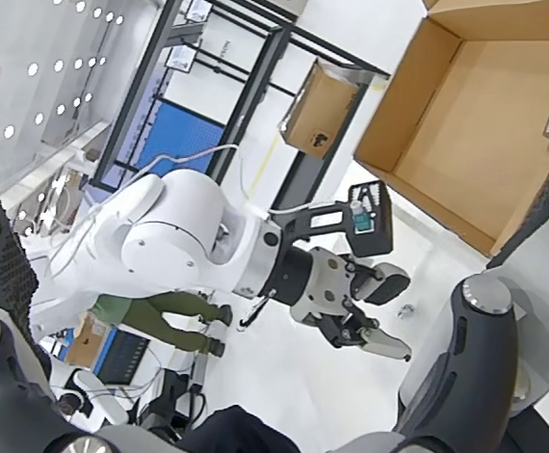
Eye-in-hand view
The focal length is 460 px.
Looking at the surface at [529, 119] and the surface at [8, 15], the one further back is the surface at [8, 15].
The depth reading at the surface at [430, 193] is 21.4in.
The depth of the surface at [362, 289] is 19.2in.
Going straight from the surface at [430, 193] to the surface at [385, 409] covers 9.5in.
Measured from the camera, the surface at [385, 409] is 20.3in away.
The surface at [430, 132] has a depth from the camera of 22.9in.
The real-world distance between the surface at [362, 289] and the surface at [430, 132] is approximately 9.2in.
